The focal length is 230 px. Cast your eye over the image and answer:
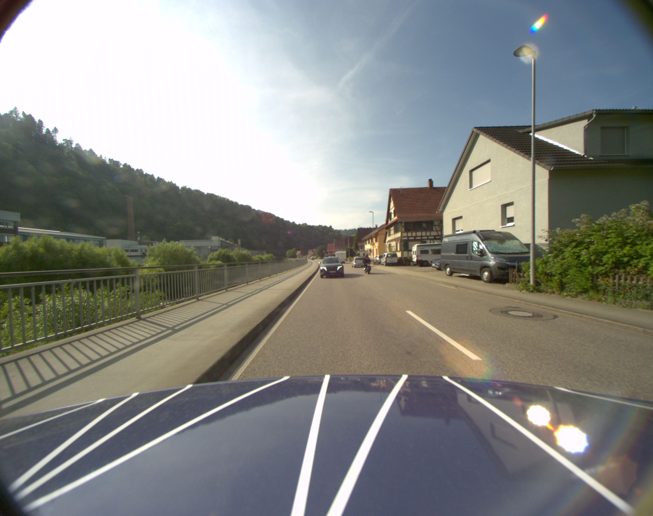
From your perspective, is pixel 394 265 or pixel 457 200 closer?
pixel 457 200

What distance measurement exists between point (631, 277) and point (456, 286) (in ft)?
18.2

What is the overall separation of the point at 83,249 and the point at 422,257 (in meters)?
44.1

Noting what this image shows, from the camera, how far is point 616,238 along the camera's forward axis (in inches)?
230

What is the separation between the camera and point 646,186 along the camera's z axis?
10154 mm

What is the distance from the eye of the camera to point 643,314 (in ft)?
16.7

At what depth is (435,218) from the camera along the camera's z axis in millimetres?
29150

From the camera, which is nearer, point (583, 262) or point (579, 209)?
point (583, 262)

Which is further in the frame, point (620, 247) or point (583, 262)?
point (583, 262)

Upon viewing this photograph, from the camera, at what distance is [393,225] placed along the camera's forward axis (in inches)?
1337

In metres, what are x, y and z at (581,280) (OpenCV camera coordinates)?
(7.07, 0.56, 6.40)

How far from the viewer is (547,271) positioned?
7255 millimetres

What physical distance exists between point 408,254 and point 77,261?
42.6m

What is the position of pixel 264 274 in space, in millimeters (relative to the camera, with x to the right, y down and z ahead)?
(-4389, 944, 15824)

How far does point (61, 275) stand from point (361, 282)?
120ft

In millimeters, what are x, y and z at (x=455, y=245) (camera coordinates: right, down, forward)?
(7135, -854, 12839)

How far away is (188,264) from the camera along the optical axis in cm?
5388

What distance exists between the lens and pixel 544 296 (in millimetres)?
7472

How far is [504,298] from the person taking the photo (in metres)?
7.77

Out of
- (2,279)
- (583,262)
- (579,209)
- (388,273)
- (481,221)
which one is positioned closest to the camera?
(583,262)

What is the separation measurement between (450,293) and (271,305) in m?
7.18

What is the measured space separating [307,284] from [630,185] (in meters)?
16.1

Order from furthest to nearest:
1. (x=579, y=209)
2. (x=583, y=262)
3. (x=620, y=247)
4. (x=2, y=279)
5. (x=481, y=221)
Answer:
(x=2, y=279), (x=481, y=221), (x=579, y=209), (x=583, y=262), (x=620, y=247)
